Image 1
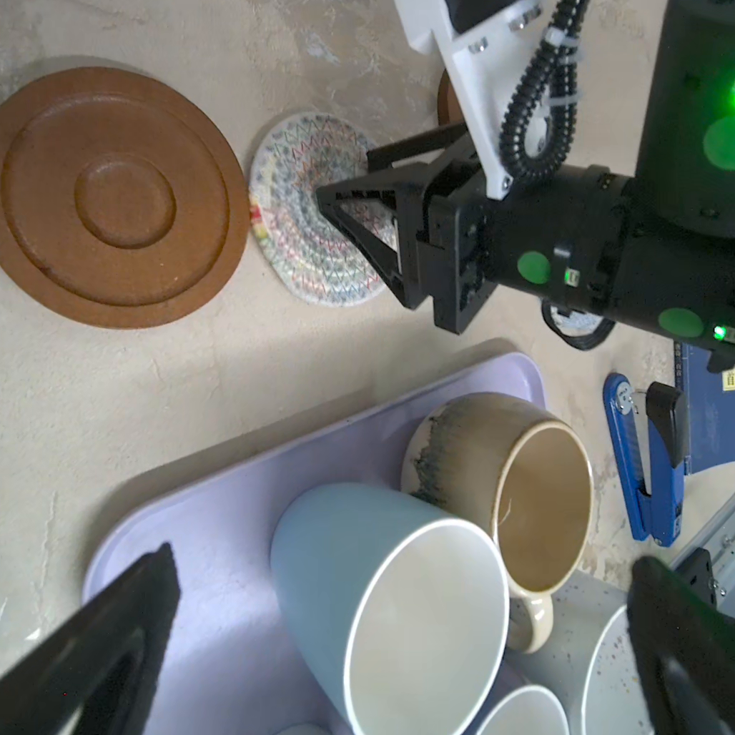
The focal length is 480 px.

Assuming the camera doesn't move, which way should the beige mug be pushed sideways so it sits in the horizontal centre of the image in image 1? left
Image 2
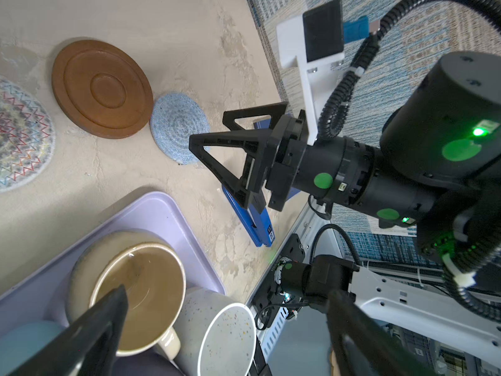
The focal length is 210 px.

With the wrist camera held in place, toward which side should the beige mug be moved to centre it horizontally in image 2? right
